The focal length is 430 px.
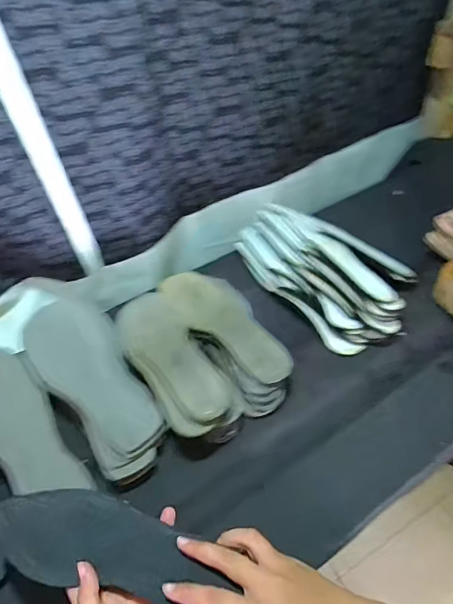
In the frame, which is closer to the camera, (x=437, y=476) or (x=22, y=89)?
(x=22, y=89)

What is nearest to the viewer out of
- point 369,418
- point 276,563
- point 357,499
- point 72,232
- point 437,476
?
point 276,563

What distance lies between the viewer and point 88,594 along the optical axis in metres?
0.324

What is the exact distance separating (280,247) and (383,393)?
0.912 ft

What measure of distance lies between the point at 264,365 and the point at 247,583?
0.267 m

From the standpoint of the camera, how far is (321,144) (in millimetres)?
1055

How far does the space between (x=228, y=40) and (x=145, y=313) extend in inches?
19.44

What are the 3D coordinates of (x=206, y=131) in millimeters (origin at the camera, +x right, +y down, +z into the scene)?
(-37, -322, 838)

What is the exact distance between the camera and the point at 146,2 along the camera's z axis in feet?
2.146

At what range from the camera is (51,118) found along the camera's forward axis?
649mm

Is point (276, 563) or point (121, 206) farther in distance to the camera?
point (121, 206)

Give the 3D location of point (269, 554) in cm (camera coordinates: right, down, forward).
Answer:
(3.5, 20.3, 32.8)

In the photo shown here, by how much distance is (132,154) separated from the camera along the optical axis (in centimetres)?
74.7

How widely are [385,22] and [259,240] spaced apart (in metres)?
0.576

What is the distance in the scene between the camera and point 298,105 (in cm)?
93.7

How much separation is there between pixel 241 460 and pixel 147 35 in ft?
2.082

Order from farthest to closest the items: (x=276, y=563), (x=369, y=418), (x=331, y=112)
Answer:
(x=331, y=112), (x=369, y=418), (x=276, y=563)

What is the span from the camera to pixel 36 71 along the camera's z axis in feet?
1.998

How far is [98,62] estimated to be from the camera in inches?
25.56

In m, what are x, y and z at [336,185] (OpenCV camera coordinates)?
(0.281, -0.291, 1.088)

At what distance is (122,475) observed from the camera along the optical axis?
47.2 cm

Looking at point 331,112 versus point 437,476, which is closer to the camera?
point 331,112

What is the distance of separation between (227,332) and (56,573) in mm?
336
